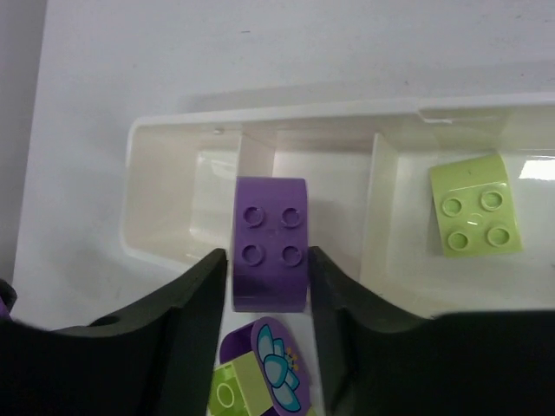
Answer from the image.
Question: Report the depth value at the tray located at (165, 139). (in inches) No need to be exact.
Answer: 10

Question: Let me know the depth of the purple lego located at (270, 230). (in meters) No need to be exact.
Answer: 0.14

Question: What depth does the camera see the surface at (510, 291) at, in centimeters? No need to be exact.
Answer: 16

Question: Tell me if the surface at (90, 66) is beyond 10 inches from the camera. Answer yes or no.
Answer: Yes

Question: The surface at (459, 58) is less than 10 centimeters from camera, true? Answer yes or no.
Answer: No

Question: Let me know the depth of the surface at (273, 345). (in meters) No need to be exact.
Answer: 0.21

